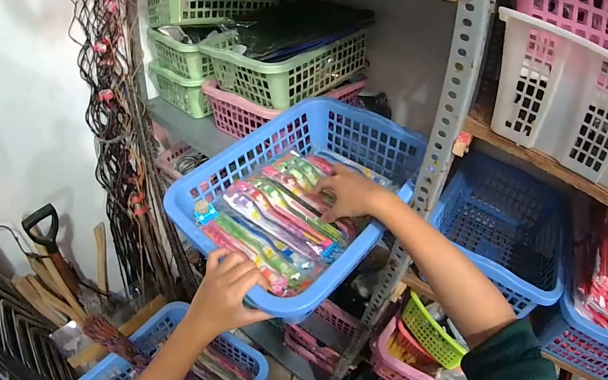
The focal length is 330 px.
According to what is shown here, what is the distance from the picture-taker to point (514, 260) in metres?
0.658

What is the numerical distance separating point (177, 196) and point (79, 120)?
0.656m

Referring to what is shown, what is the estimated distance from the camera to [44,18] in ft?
2.001

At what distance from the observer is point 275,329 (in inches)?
53.40

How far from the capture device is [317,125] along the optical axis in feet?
2.317

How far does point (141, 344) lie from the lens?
667mm

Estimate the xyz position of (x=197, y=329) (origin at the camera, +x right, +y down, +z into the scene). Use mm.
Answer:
(-125, 174, 360)

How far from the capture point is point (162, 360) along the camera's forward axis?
351 mm

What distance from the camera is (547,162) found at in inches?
13.91

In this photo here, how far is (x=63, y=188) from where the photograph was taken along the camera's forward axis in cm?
93.7

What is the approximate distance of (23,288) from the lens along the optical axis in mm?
758

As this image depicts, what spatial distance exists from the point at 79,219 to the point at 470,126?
1.286 meters

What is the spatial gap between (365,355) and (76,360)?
104.8 centimetres

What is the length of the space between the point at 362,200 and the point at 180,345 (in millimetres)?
308

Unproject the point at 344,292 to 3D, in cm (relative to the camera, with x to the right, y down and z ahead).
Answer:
(11.8, 29.4, 90.1)

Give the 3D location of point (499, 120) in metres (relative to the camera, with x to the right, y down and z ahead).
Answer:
(0.267, -0.084, 0.377)
